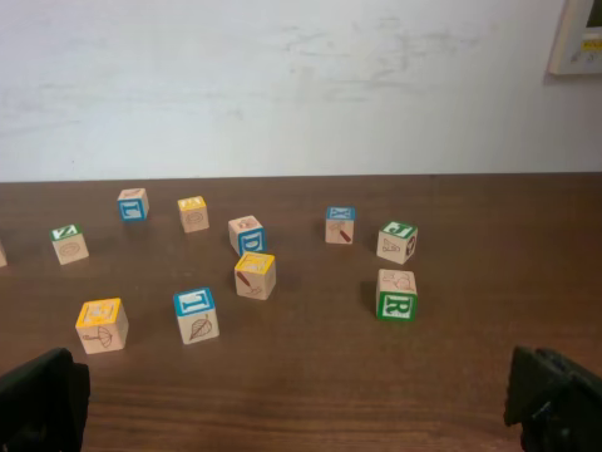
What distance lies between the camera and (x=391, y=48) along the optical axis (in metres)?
0.55

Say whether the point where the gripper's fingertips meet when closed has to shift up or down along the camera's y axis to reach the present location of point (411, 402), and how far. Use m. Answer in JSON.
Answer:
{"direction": "down", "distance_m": 0.088}

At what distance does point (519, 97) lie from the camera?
0.58 metres

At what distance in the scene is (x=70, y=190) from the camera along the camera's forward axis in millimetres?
602

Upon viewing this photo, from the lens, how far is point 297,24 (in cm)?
52.7

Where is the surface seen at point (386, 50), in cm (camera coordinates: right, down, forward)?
(11.3, -23.3, 54.6)

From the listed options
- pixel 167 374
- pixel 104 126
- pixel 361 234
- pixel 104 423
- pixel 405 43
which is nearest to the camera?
pixel 104 423

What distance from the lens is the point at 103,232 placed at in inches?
19.32

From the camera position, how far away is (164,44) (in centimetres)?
53.4

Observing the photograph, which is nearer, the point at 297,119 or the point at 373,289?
the point at 373,289

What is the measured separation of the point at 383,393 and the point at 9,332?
32.0 centimetres

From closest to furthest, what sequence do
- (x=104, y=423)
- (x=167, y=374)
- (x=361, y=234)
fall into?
(x=104, y=423), (x=167, y=374), (x=361, y=234)

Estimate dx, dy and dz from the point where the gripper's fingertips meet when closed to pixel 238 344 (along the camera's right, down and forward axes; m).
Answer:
(-0.045, 0.063, 0.237)

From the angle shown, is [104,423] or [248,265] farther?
[248,265]

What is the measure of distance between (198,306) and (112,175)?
0.40 metres

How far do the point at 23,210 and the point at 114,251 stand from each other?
20.5 centimetres

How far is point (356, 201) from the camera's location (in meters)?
0.56

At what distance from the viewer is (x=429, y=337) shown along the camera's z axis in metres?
0.34

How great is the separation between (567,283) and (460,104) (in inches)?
11.49

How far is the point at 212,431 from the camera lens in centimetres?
26.5

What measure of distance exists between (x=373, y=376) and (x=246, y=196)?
0.34 m

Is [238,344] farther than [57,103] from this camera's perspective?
No

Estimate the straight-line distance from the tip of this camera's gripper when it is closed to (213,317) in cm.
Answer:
24.8

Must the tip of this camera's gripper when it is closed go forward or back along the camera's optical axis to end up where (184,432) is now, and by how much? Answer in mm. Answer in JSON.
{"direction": "forward", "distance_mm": 169}

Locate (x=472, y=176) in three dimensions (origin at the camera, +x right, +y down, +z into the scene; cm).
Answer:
(25.7, -7.5, 63.0)

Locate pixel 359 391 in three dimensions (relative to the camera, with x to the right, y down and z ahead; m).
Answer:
(0.041, 0.118, 0.294)

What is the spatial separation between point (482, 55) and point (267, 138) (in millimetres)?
311
